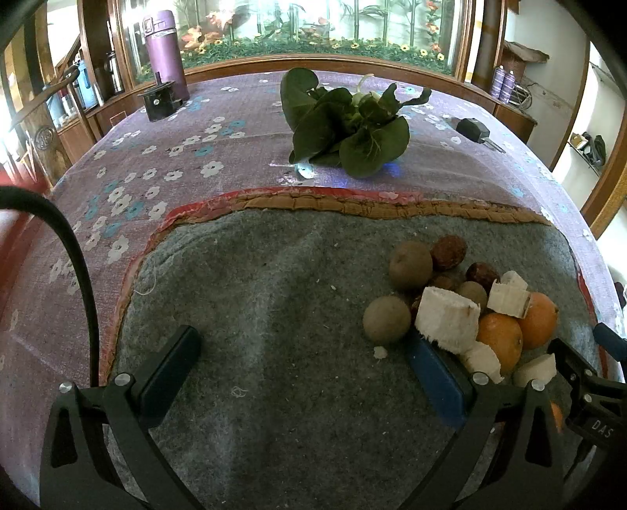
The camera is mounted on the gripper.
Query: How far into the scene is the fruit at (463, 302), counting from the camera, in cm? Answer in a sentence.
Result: The camera is 8.0cm from the fruit at (463, 302).
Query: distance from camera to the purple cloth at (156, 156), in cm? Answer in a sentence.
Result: The purple cloth at (156, 156) sits about 23.4cm away.
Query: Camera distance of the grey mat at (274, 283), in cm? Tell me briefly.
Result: Approximately 11.9cm.
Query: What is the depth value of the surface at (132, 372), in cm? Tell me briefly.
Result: Somewhere near 9.1cm.
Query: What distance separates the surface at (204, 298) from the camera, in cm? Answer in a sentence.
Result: The camera is 11.7cm from the surface at (204, 298).
